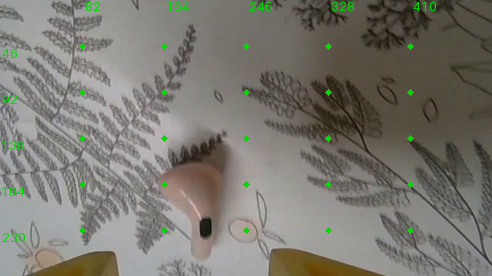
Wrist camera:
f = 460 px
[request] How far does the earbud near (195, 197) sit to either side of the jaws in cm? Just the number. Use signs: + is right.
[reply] 0.1
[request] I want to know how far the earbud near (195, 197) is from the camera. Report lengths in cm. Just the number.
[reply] 11.6
